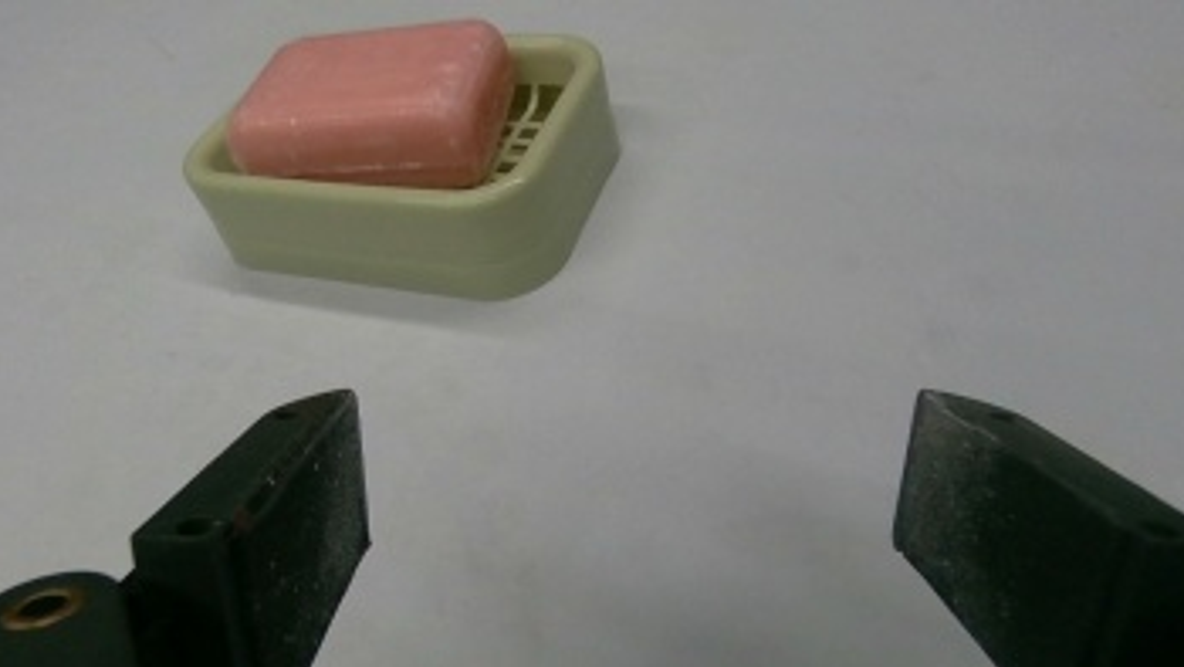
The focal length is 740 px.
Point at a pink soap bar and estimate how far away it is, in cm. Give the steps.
Pixel: (373, 106)
Edge pixels: (241, 104), (509, 104)
Size in the image = 509 - 241 = 268 px
Real size ~ 7.9 cm
Depth = focal length * real size / size in the image = 740 * 7.9 / 268 = 21.8 cm
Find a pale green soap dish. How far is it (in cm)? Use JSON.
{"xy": [475, 245], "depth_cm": 19.6}
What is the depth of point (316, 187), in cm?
20.3
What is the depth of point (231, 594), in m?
0.066
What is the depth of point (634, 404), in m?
0.181
